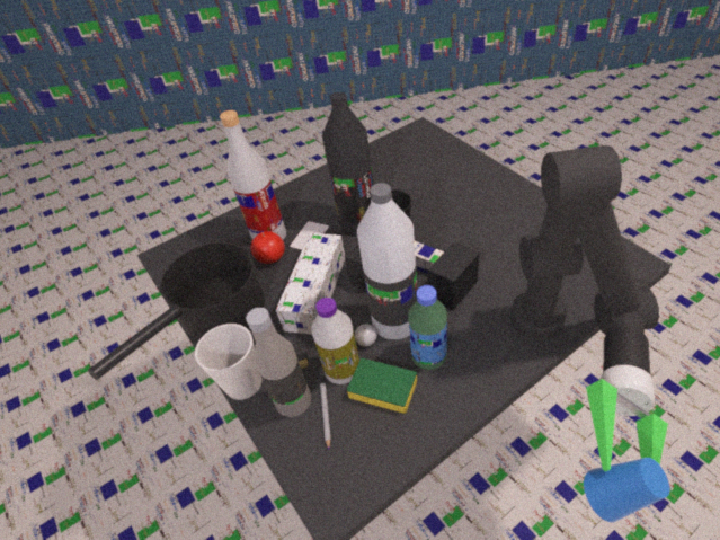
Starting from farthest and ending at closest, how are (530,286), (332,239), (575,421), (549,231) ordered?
(575,421)
(332,239)
(530,286)
(549,231)

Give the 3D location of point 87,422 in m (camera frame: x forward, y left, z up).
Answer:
(1.943, 0.968, -0.542)

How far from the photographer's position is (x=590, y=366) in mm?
1822

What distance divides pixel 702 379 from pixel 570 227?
4.714ft

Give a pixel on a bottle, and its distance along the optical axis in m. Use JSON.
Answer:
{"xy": [335, 342], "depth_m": 0.813}

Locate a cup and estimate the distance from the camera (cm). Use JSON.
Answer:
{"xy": [227, 353], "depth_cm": 91.2}

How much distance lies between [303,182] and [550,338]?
715 mm

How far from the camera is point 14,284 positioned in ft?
8.177

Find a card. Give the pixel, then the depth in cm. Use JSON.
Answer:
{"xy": [304, 232], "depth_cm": 117.9}

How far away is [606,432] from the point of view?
65.6 cm

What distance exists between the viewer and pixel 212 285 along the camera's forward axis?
109.6 centimetres

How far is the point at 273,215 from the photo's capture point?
111.5 centimetres

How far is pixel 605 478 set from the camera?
2.077 ft

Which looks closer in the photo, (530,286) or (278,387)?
(278,387)

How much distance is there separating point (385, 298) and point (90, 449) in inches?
59.05

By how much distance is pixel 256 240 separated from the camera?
1.090m

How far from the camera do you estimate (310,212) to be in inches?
48.31

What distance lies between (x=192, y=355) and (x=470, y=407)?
1503 millimetres

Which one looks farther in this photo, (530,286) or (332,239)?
(332,239)

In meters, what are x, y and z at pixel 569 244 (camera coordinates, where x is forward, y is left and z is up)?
(0.743, -0.308, 0.038)
